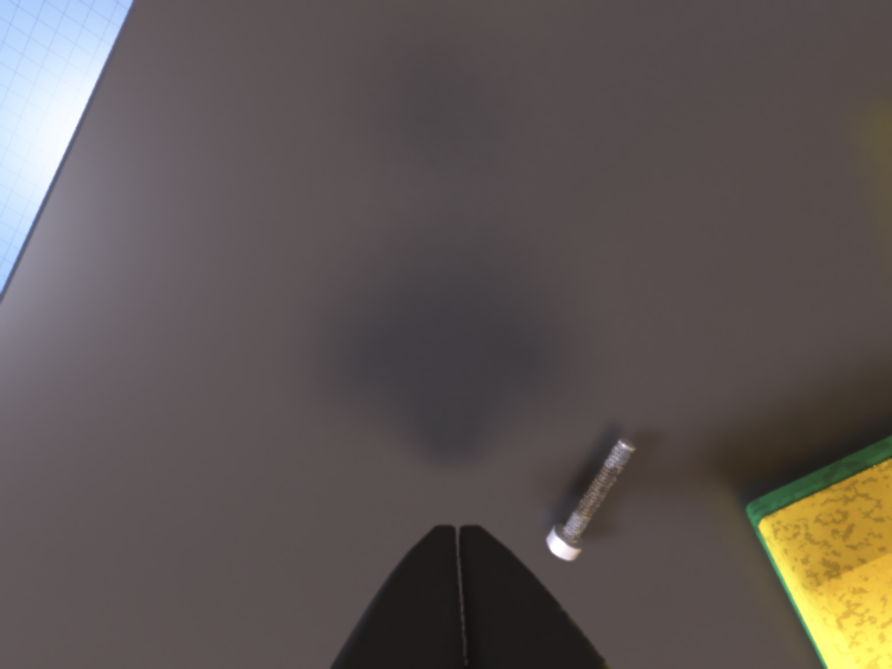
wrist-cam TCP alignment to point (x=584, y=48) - 0.03 metres right / 0.11 metres up
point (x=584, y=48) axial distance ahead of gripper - 0.02 metres
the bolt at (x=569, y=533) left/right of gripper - right
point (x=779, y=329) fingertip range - 0.10 metres
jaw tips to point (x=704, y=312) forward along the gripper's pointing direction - 0.02 metres
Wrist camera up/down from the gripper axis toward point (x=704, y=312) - up
